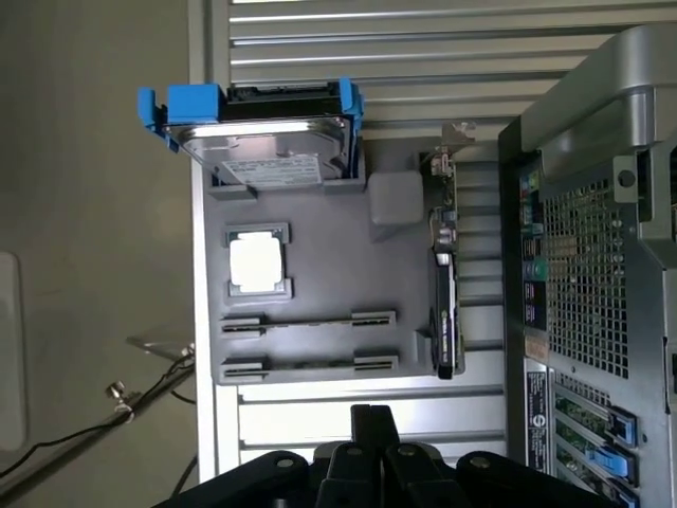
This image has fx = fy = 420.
<question>Depth to pixel column 175, row 352, please. Use a full sentence.</question>
<answer>Pixel column 175, row 352 is at a depth of 47 inches.</answer>
<question>Find the distance between pixel column 676, row 301 and the camera. Use a full sentence.</question>
<answer>Pixel column 676, row 301 sits 8 inches from the camera.</answer>
<question>From this vantage point, how far off is pixel column 62, row 417? Use a full sentence.</question>
<answer>Pixel column 62, row 417 sits 47 inches from the camera.</answer>
<question>What's the distance to pixel column 340, row 89 from the camera position? Use a full sentence.</question>
<answer>From the viewpoint of this photo, pixel column 340, row 89 is 8 inches away.</answer>
<question>In terms of depth, which comes first from the camera: pixel column 207, row 373 or pixel column 167, row 167? Use a full sentence.</question>
<answer>Looking at pixel column 207, row 373 and pixel column 167, row 167, what sits nearer the lens is pixel column 207, row 373.</answer>
<question>need distance pixel column 60, row 396 to pixel column 167, row 167
Use a full sentence.</question>
<answer>From pixel column 60, row 396 to pixel column 167, row 167 it is 29 inches.</answer>
<question>What distance is pixel column 60, row 396 from the camera at? Use a full sentence.</question>
<answer>In camera coordinates, pixel column 60, row 396 has a depth of 48 inches.</answer>
